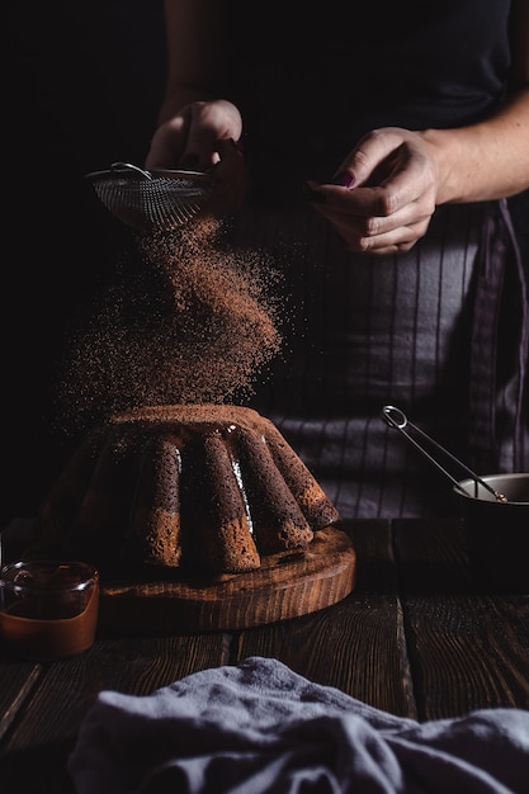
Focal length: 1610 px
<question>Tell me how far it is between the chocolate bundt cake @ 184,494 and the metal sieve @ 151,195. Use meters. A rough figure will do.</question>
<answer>0.3</answer>
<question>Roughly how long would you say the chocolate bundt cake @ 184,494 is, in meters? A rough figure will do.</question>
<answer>0.2</answer>
